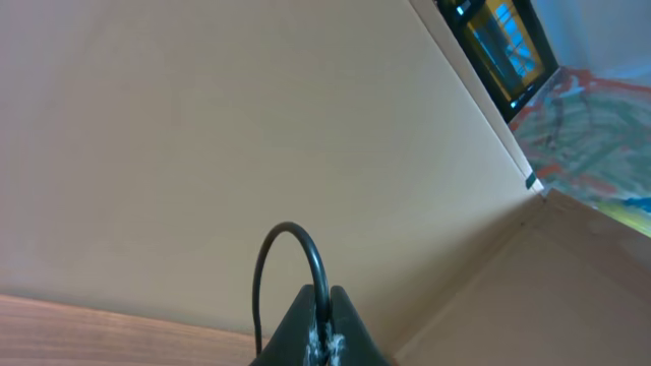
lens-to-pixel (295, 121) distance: 0.553m
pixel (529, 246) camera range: 0.995m
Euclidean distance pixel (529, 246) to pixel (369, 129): 0.717m
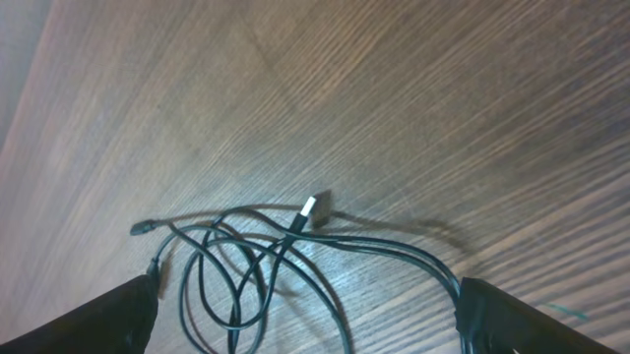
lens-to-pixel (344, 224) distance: 0.194m
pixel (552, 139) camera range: 0.138m
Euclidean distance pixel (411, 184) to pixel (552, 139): 0.065m
